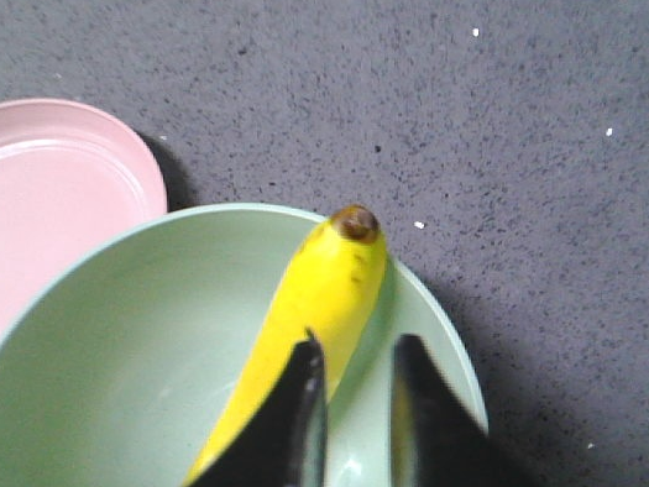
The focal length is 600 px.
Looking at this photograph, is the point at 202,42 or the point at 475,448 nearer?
the point at 475,448

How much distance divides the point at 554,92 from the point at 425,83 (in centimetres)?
8.3

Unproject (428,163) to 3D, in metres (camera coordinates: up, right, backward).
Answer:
(0.049, 0.064, -0.371)

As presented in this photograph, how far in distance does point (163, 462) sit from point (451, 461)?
247 millimetres

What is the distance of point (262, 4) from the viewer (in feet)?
1.470

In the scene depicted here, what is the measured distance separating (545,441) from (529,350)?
4.5 cm

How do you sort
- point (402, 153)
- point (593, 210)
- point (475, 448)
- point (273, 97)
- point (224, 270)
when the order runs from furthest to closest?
1. point (273, 97)
2. point (402, 153)
3. point (593, 210)
4. point (224, 270)
5. point (475, 448)

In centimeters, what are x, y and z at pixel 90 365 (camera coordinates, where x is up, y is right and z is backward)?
(-5.5, -10.5, -28.2)

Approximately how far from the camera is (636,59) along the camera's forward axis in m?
0.391

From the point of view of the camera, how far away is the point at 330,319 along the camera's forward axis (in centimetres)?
22.9

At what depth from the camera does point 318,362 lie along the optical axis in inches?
4.09

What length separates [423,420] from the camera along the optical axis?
0.083 meters

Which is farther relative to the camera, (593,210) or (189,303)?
(593,210)

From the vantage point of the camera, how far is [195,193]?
37.8 centimetres

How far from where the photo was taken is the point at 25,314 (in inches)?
9.90

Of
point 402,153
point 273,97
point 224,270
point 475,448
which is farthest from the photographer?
point 273,97

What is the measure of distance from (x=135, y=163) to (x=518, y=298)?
237 mm

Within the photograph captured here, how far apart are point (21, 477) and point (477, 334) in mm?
217

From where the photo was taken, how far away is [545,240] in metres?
0.339

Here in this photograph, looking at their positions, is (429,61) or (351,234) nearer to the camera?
(351,234)

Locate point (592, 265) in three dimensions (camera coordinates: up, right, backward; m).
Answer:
(-0.012, 0.147, -0.330)

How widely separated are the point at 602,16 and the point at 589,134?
0.103 metres

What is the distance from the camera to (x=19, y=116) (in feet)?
1.284
